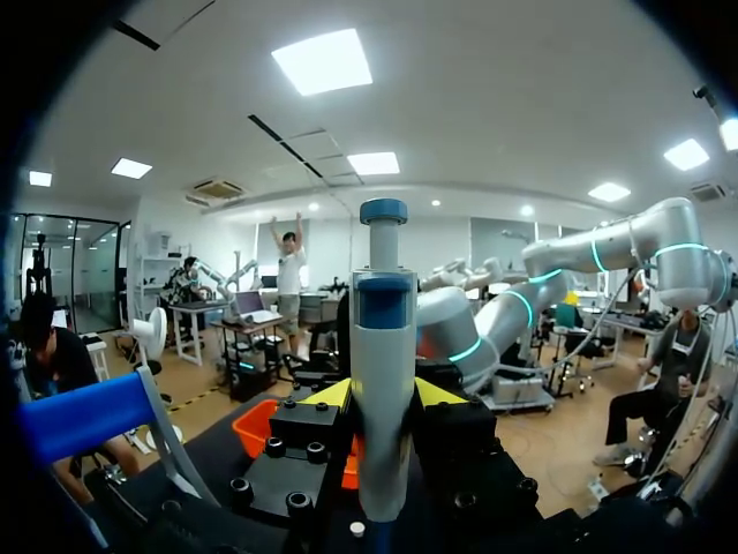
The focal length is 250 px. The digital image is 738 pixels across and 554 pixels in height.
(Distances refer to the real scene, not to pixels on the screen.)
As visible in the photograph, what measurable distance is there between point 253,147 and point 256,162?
433 mm

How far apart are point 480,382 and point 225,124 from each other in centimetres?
271.3

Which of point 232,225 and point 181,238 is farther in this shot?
point 232,225

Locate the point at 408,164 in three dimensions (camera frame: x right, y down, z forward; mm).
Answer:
(376, -1643, 2934)

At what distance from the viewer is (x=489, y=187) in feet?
11.002

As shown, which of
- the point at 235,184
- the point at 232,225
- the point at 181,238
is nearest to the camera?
the point at 235,184

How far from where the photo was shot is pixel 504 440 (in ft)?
4.546

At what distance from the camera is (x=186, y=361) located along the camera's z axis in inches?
94.53

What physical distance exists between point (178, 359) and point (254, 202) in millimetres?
3025

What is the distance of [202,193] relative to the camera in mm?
3174

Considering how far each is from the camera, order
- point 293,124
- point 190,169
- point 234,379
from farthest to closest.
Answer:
point 190,169, point 234,379, point 293,124

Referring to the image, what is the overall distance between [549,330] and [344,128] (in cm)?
280.4

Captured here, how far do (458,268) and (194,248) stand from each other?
501.6 cm

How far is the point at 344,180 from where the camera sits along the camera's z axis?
3510 millimetres

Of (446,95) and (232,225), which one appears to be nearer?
(446,95)

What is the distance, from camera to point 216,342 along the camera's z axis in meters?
3.392

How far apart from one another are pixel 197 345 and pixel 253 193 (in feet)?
9.218

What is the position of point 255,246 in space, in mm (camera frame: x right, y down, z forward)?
(-3345, -1133, 5898)

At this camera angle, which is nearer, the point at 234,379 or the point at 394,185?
the point at 234,379

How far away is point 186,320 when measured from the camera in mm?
3148

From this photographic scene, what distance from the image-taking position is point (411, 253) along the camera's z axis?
5085 millimetres

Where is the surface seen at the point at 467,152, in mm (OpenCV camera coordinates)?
(1028, -1601, 2441)

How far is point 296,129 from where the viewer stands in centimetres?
199.4
